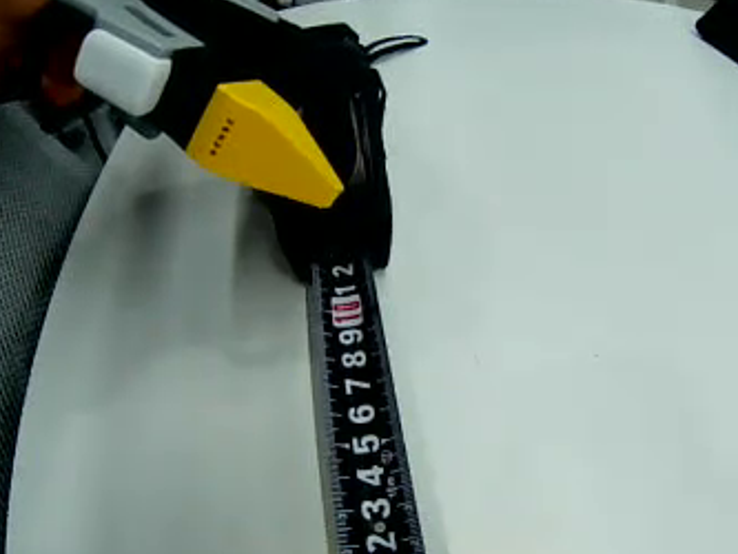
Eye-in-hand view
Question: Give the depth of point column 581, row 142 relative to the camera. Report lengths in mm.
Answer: 242 mm

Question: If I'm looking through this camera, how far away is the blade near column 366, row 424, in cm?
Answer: 13.2 cm

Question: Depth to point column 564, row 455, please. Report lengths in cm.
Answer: 13.4 cm

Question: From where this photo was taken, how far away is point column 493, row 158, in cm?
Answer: 23.5 cm

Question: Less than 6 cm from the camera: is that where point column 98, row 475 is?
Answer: no

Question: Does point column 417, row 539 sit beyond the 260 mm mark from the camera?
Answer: no

